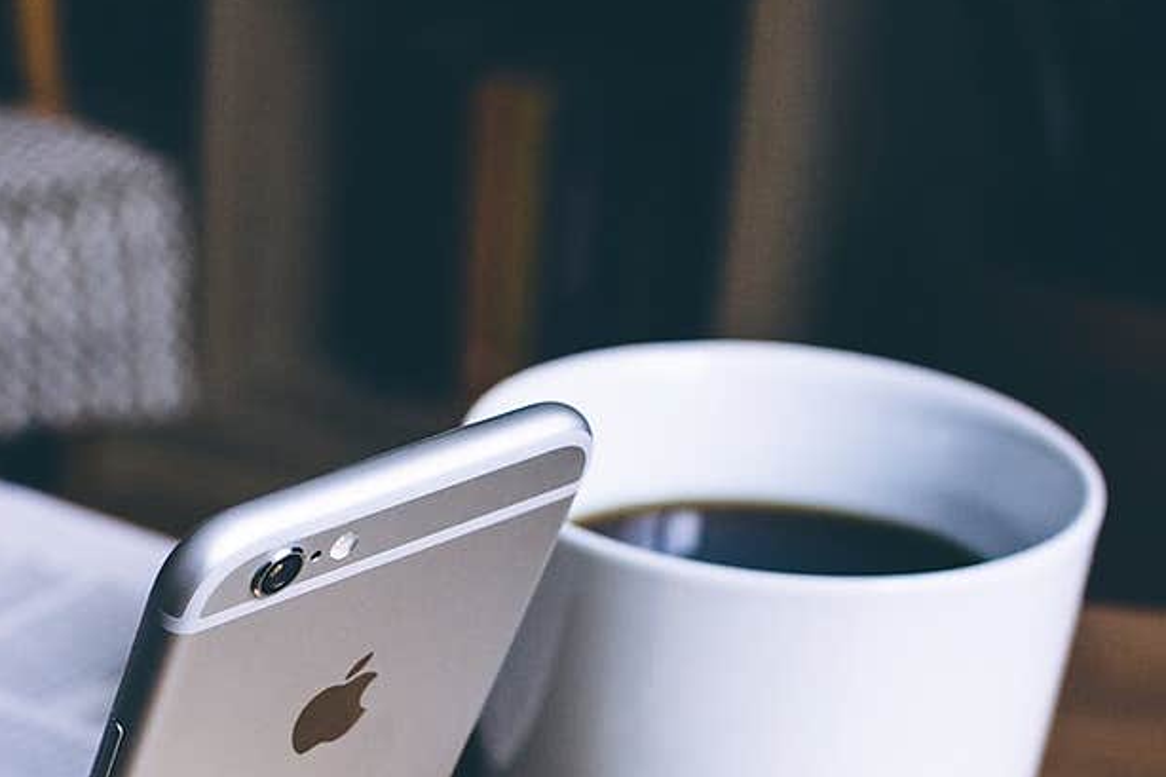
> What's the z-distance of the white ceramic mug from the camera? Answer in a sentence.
Relative to the camera, the white ceramic mug sits at a depth of 52.2 cm.
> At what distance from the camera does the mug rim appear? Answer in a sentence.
Seen from the camera, the mug rim lies at a depth of 61.3 cm.
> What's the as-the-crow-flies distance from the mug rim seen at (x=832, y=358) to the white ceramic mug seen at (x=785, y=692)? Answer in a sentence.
The segment joining the mug rim seen at (x=832, y=358) and the white ceramic mug seen at (x=785, y=692) has a length of 10.7 cm.
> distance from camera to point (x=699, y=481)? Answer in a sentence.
The camera is separated from point (x=699, y=481) by 60.7 cm.
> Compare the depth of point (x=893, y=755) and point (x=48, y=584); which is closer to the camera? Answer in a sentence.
Between point (x=893, y=755) and point (x=48, y=584), the one that comes first in depth is point (x=893, y=755).
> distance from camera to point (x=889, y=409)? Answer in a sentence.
Seen from the camera, point (x=889, y=409) lies at a depth of 60.1 cm.
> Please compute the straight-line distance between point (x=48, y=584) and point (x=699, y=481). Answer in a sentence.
Measured in 3D, the distance from point (x=48, y=584) to point (x=699, y=481) is 12.8 cm.
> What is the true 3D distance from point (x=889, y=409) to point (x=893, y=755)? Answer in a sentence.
The 3D distance between point (x=889, y=409) and point (x=893, y=755) comes to 9.2 cm.
